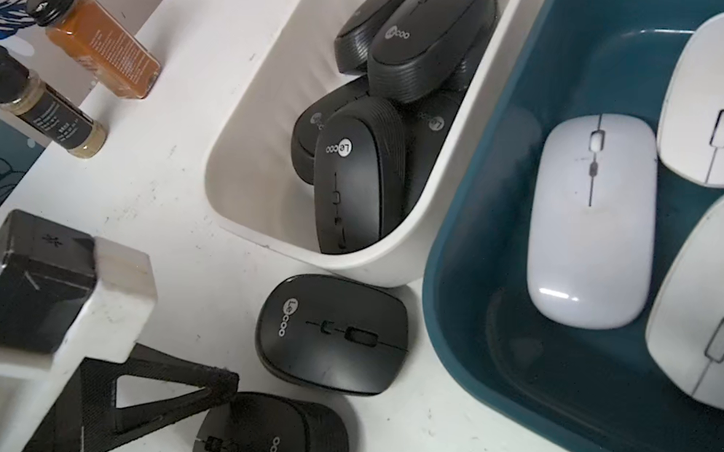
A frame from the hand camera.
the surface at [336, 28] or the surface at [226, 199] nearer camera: the surface at [226, 199]
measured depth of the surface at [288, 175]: 363mm
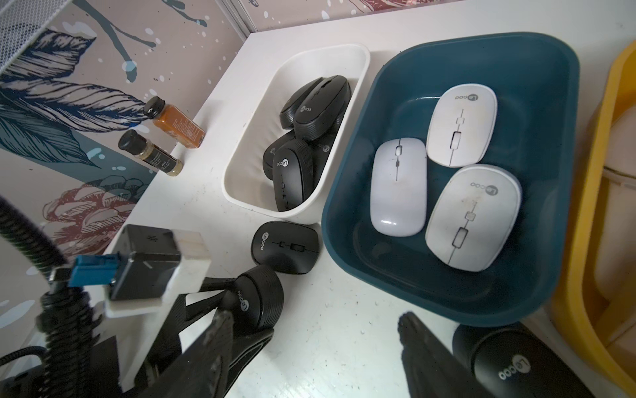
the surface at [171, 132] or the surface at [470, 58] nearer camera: the surface at [470, 58]
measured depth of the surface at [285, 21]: 588mm
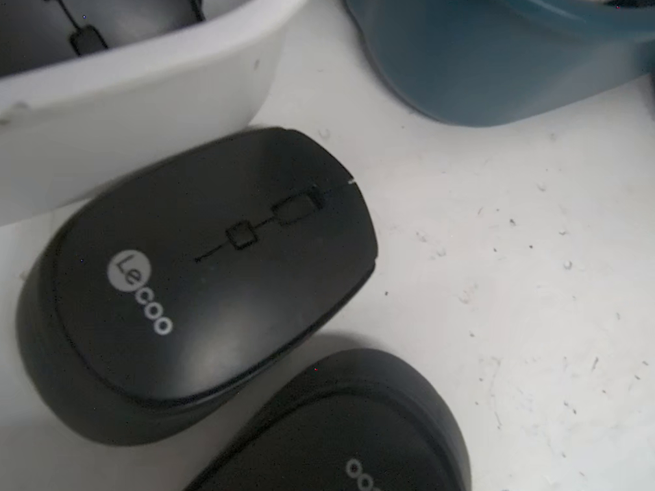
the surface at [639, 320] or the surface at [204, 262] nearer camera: the surface at [204, 262]
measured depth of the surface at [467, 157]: 164mm
